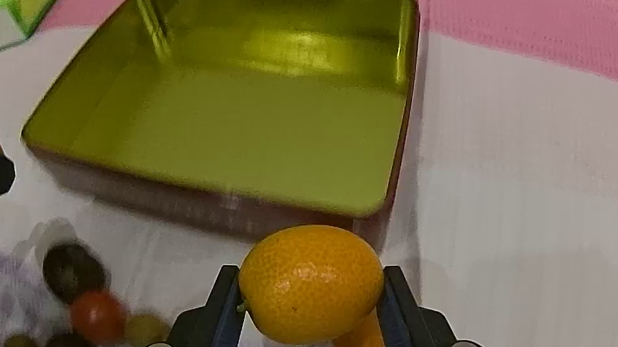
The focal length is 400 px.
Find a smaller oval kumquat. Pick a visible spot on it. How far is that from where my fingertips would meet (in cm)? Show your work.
Where the fingertips would meet: pixel (313, 285), depth ≈ 12.9 cm
Smaller oval kumquat: pixel (310, 282), depth ≈ 9.7 cm
Ahead = object depth − fingertip depth = 9.7 − 12.9 = -3.2 cm
Right of the fingertips ≈ -0.1 cm
Down from the fingertips ≈ -1.0 cm
Total distance = √(ahead² + right² + down²) = √((-3.2)² + (-0.1)² + (-1.0)²) = 3.4 cm
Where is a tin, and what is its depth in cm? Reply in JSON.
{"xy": [234, 123], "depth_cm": 25.4}
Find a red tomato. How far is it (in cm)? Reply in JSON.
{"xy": [98, 315], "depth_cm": 16.3}
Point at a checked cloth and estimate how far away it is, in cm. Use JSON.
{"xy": [602, 253], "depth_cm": 17.6}
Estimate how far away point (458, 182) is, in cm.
21.1
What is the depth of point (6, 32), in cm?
35.9
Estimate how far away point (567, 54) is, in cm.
27.0
